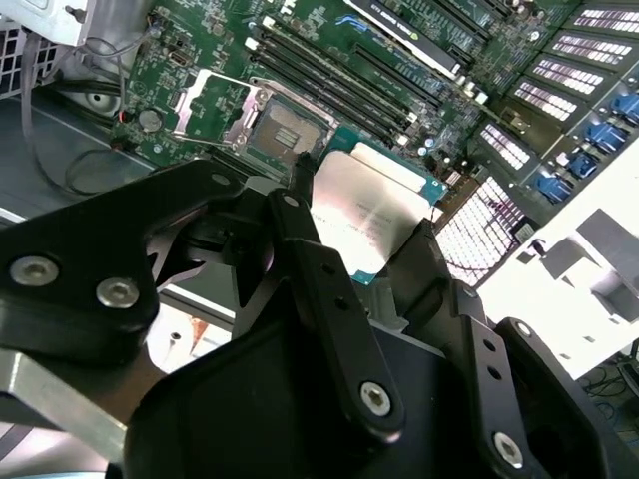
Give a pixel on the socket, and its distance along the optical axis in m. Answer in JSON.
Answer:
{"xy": [285, 131], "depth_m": 0.358}

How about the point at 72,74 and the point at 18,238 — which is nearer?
the point at 18,238

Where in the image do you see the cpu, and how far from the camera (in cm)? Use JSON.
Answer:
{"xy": [369, 214], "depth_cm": 14.7}

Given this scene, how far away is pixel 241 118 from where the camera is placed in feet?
1.13

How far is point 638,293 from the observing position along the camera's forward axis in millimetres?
318

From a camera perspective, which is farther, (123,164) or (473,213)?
(123,164)

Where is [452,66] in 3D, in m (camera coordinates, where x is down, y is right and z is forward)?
(-0.115, 0.090, 0.264)

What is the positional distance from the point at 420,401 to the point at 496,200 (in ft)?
0.90

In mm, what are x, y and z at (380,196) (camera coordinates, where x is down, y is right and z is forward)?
(-15, 23, 145)

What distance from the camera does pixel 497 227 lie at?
293 mm

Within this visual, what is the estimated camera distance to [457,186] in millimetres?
367

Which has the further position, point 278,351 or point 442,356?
point 442,356

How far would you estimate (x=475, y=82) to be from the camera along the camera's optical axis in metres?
0.33

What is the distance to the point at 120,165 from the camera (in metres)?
0.35

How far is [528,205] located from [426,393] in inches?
9.34

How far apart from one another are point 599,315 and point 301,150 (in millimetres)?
436

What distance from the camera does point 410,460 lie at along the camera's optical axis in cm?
6.5

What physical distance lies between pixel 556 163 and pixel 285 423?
0.860ft

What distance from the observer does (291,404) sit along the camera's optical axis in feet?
0.22
